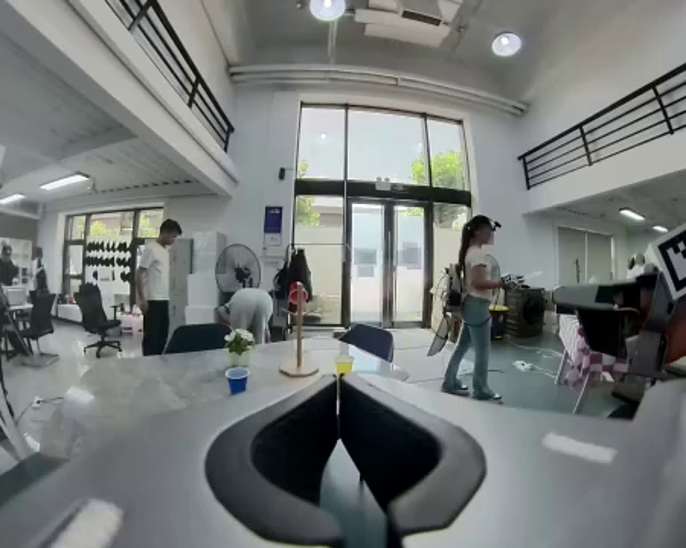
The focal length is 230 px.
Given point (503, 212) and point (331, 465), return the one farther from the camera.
point (503, 212)
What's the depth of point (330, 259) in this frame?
4.06 m
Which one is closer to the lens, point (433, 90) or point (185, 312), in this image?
point (185, 312)
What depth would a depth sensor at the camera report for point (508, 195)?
4.09 m
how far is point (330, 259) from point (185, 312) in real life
2.54 m
